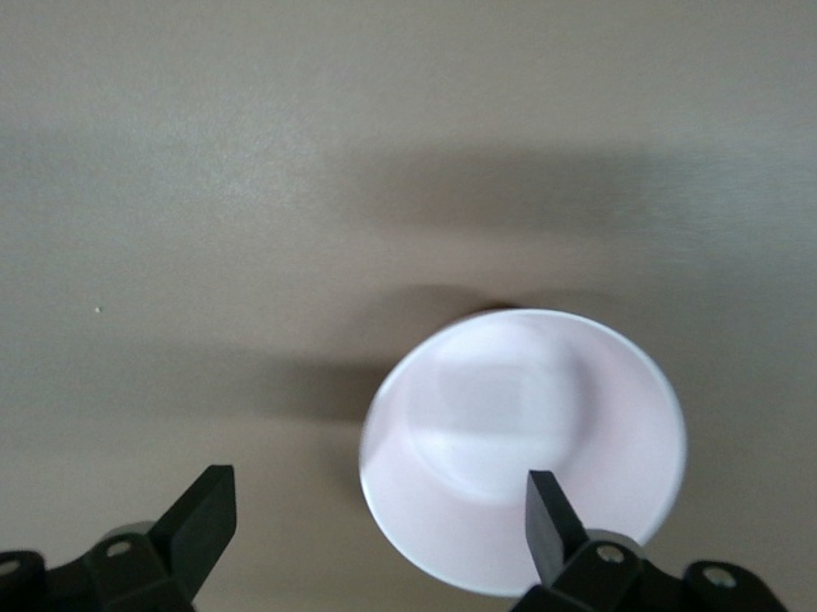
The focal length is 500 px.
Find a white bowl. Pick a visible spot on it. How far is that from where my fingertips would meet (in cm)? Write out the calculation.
Where the fingertips would meet: pixel (381, 498), depth ≈ 16.4 cm
White bowl: pixel (508, 394), depth ≈ 21.2 cm
Ahead = object depth − fingertip depth = 21.2 − 16.4 = 4.8 cm
Right of the fingertips ≈ 5.1 cm
Down from the fingertips ≈ -2.7 cm
Total distance = √(ahead² + right² + down²) = √(4.8² + 5.1² + (-2.7)²) = 7.5 cm
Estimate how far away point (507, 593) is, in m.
0.195
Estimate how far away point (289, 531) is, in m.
0.236
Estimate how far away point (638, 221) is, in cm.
19.7
